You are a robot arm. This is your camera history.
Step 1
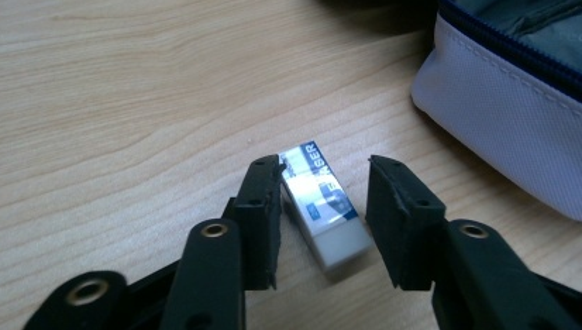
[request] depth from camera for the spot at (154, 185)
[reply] About 11.6 cm.
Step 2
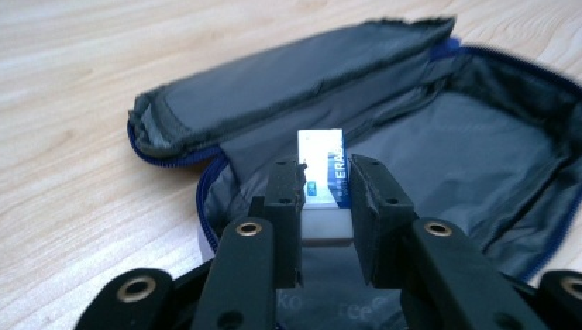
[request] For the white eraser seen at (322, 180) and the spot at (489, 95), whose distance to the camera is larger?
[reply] The spot at (489, 95).
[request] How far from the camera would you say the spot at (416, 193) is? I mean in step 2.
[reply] About 17.1 cm.
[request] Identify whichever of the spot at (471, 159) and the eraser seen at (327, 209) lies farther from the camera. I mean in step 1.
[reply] The spot at (471, 159).
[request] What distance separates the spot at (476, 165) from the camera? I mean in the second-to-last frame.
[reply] About 12.3 cm.
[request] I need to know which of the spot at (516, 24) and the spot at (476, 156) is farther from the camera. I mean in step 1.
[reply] The spot at (516, 24).
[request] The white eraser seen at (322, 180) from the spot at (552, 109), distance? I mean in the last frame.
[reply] About 17.5 cm.
